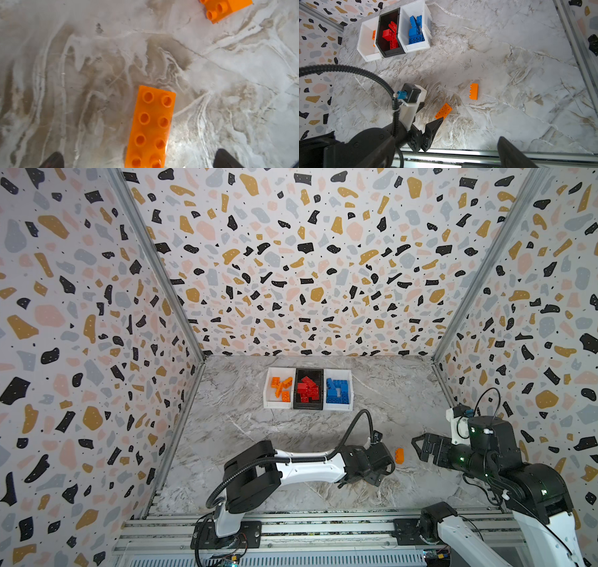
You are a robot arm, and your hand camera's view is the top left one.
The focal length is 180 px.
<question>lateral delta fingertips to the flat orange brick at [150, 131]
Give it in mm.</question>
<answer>11 mm right</answer>
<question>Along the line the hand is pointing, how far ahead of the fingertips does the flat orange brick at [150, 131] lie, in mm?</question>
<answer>44 mm</answer>
